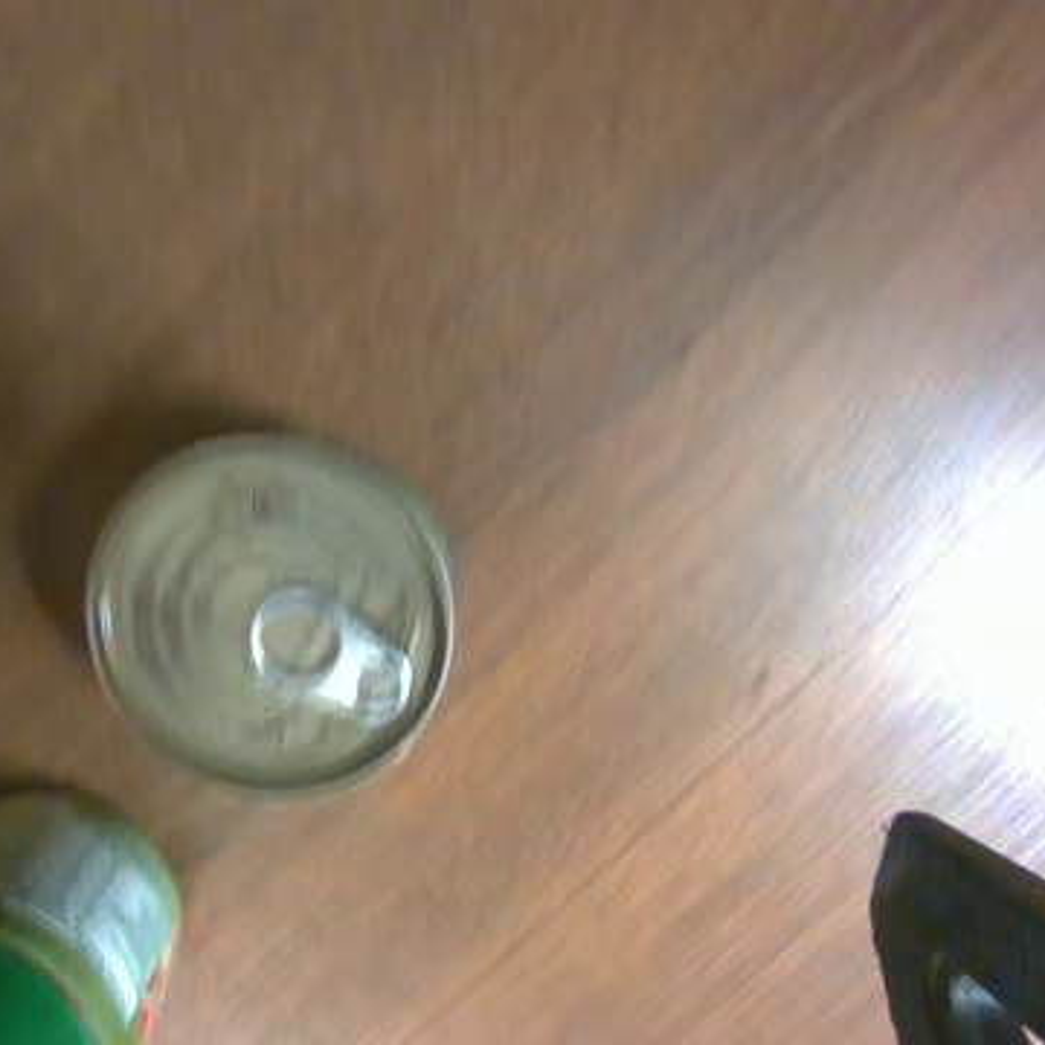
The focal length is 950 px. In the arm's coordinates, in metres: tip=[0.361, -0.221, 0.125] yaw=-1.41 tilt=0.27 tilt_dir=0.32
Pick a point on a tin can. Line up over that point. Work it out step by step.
Tin can: at (271, 590)
Spot straight below the gripper: (418, 615)
Offset right in the image: about -0.031 m
Offset up in the image: about 0.005 m
Image right, in the arm's axes = (cos(yaw), sin(yaw)) = (cos(-1.41), sin(-1.41)) = (0.160, -0.987)
Image up, in the arm's axes = (-sin(yaw), cos(yaw)) = (0.987, 0.160)
Move = offset right * image right + offset up * image up = -0.031 * (0.160, -0.987) + 0.005 * (0.987, 0.160) = (0.000, 0.031) m
Goal = tip + move = (0.361, -0.221) + (0.000, 0.031) = (0.361, -0.190) m
Length of the move = sqrt(0.000^2 + 0.031^2) = 0.031 m
Lined up already (within 0.02 m)? 0.031 >= 0.02, so no
